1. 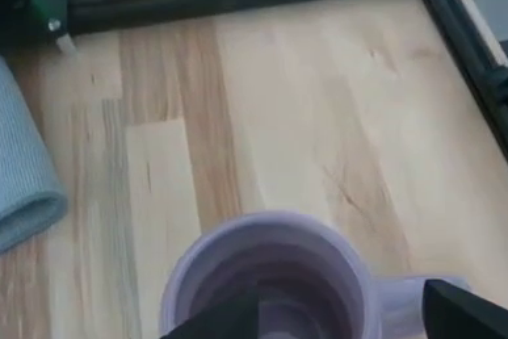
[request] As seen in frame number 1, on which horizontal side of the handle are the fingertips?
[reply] left
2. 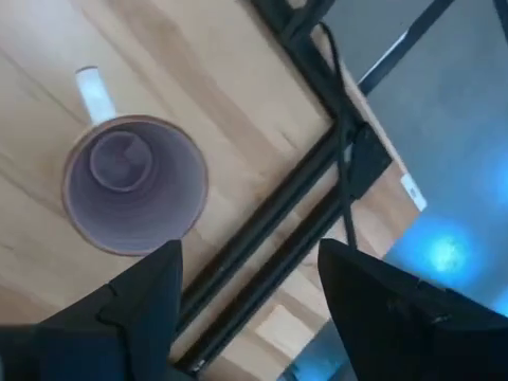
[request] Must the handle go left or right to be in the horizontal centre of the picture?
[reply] right
